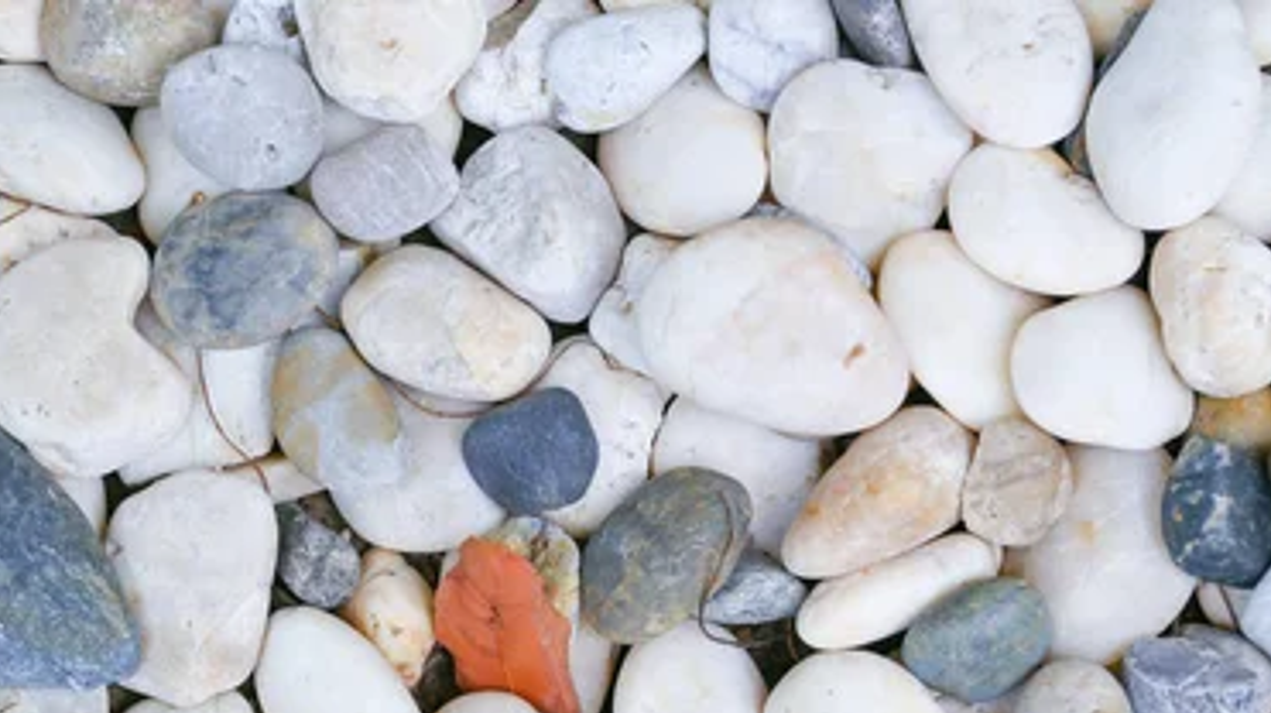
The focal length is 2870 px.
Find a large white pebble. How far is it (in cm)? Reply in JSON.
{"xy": [772, 330], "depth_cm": 54.5}
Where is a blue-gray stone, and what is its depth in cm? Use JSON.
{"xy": [18, 570], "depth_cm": 53.4}
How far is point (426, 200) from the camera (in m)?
0.547
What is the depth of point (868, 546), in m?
0.548
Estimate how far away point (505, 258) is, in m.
0.554
